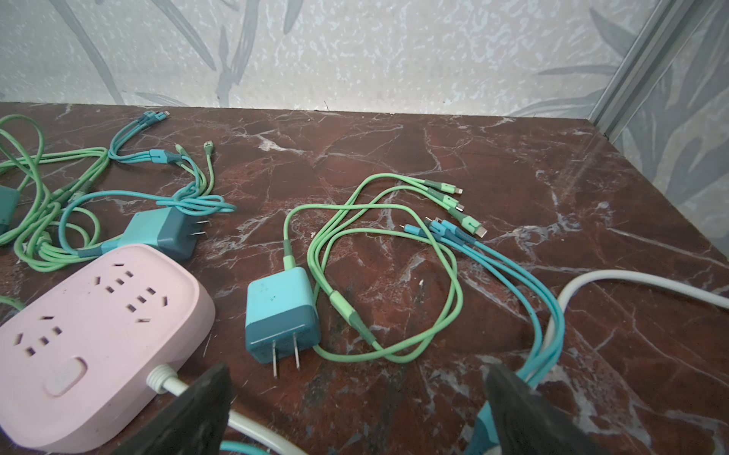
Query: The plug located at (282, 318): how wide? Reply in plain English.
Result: The true width of the plug located at (282, 318) is 4.2 cm.
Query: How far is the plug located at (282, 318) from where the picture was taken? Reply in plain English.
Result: Seen from the camera, the plug located at (282, 318) lies at a depth of 15.2 cm.
